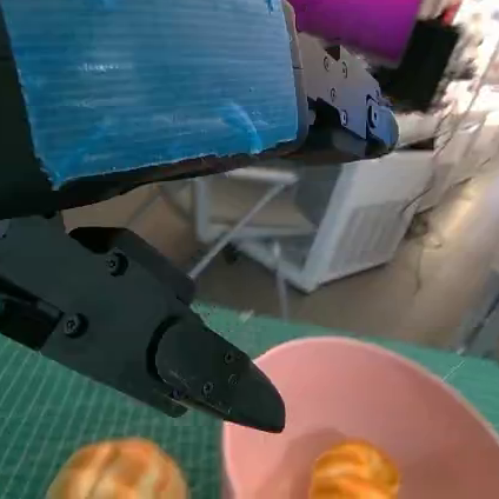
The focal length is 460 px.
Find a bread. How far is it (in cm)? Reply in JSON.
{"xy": [353, 472], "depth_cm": 30.4}
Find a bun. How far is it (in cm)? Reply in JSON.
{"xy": [121, 474], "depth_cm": 25.6}
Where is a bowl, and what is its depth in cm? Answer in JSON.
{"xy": [398, 401], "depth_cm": 36.2}
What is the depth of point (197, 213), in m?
1.189
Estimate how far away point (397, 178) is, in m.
1.889
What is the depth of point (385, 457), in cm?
32.6
